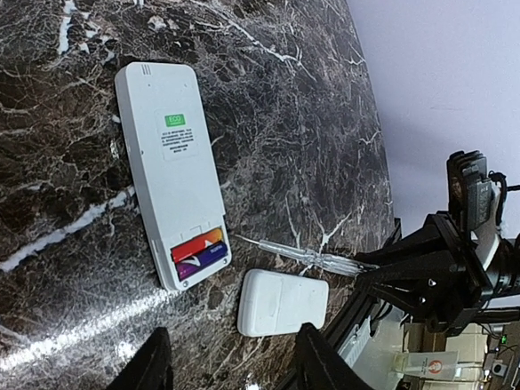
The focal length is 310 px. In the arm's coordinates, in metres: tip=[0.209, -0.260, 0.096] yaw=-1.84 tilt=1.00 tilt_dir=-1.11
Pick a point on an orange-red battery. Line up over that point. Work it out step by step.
Orange-red battery: at (201, 242)
Spot straight below the gripper: (111, 297)
Gap right in the image: about 0.055 m
Gap up in the image: about 0.031 m
Image right, in the arm's axes = (cos(yaw), sin(yaw)) = (cos(-1.84), sin(-1.84)) = (-0.266, -0.964)
Image up, in the arm's axes = (-sin(yaw), cos(yaw)) = (0.964, -0.266)
Move = gap right * image right + gap up * image up = 0.055 * (-0.266, -0.964) + 0.031 * (0.964, -0.266) = (0.015, -0.061) m
Goal = tip + move = (0.209, -0.260) + (0.015, -0.061) = (0.224, -0.321) m
Length of the move = sqrt(0.015^2 + (-0.061)^2) = 0.063 m
Already lined up (within 0.02 m)? 0.063 >= 0.02, so no
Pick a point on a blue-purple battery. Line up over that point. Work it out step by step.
Blue-purple battery: at (216, 251)
Spot straight below the gripper: (111, 297)
Gap right in the image: about 0.068 m
Gap up in the image: about 0.024 m
Image right, in the arm's axes = (cos(yaw), sin(yaw)) = (cos(-1.84), sin(-1.84)) = (-0.266, -0.964)
Image up, in the arm's axes = (-sin(yaw), cos(yaw)) = (0.964, -0.266)
Move = gap right * image right + gap up * image up = 0.068 * (-0.266, -0.964) + 0.024 * (0.964, -0.266) = (0.005, -0.072) m
Goal = tip + move = (0.209, -0.260) + (0.005, -0.072) = (0.214, -0.332) m
Length of the move = sqrt(0.005^2 + (-0.072)^2) = 0.072 m
Already lined up (within 0.02 m)? 0.072 >= 0.02, so no
